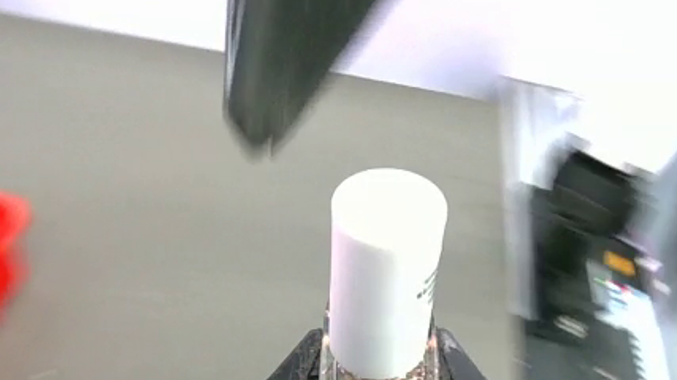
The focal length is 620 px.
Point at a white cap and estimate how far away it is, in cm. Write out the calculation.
Pixel: (390, 212)
Edges: (332, 273), (435, 275)
Apparent size = √((435 − 332)² + (275 − 273)²) = 103 px
Physical size ≈ 1.4 cm
Distance = focal length × physical size ÷ apparent size = 620 × 1.4 ÷ 103 = 8.4 cm
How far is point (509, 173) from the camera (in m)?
0.70
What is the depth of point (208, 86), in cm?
73.1
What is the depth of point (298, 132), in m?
0.70
